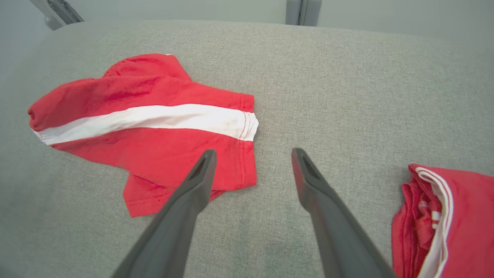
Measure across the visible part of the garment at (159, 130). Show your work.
Physical size ≈ 26.5 cm
Edges: (70, 153), (253, 107)
Size in the image = √((253 - 70)² + (153 - 107)²) = 189 px
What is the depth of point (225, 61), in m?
0.315
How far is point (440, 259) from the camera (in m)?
0.158
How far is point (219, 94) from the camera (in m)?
0.241
